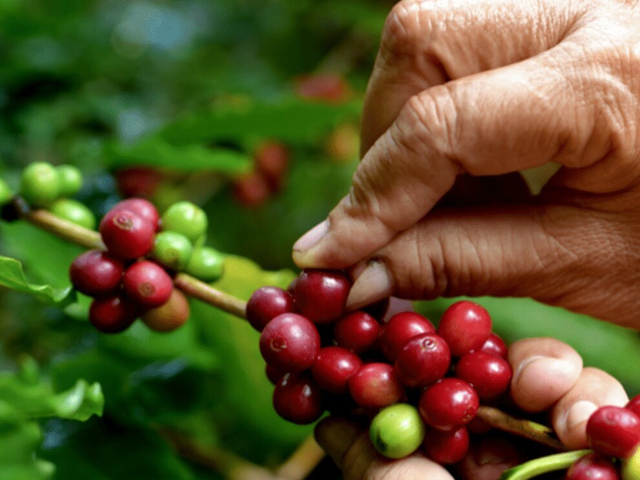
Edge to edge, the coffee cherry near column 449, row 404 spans 1.5 cm.
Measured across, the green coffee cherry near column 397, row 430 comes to 1.3 cm.
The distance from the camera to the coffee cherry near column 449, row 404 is 25.7 cm.
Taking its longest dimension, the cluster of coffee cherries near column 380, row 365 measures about 6.7 cm.
